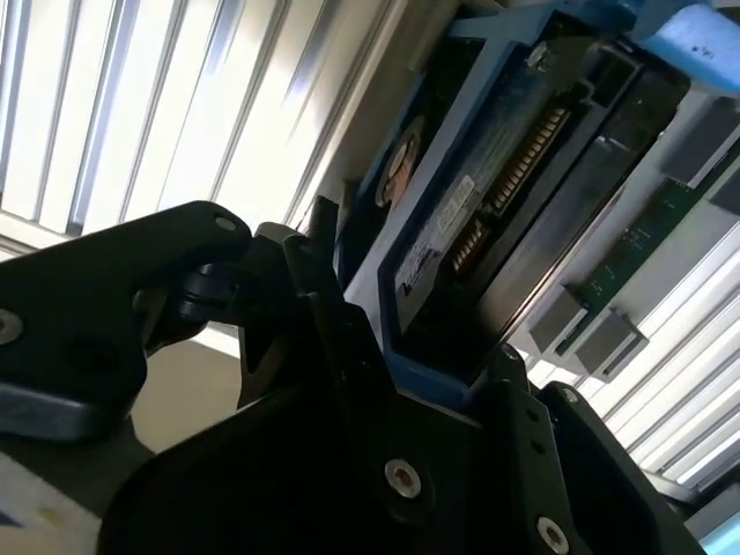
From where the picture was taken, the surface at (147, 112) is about 0.215 m away.
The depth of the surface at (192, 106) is 0.214 m.
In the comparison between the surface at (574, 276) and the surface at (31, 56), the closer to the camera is the surface at (31, 56).
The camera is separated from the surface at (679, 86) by 0.069 m.
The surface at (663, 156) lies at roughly 0.219 m from the camera.
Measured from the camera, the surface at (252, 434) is 0.070 m away.
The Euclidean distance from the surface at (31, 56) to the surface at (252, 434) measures 0.224 m.
